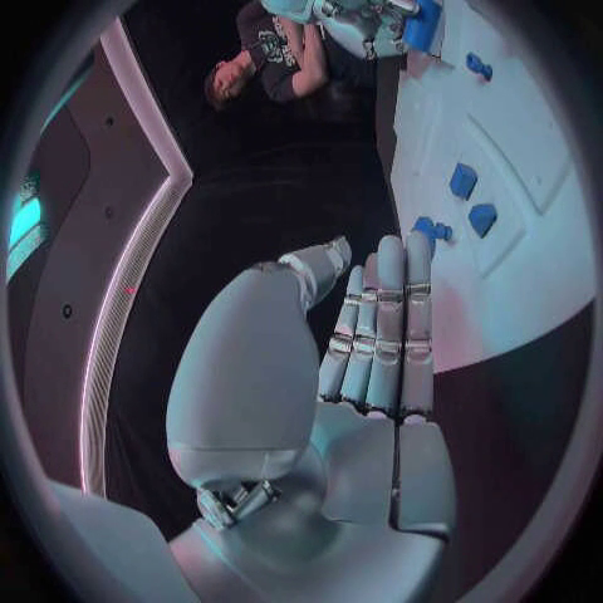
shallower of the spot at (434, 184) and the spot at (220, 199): spot at (434, 184)
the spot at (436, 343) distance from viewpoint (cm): 19.0
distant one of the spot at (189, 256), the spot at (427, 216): spot at (189, 256)
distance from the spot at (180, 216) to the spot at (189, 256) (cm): 42.0
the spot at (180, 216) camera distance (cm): 99.4
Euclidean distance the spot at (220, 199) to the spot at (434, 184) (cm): 107.2
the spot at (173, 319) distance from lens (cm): 72.7
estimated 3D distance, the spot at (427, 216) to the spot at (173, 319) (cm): 101.5
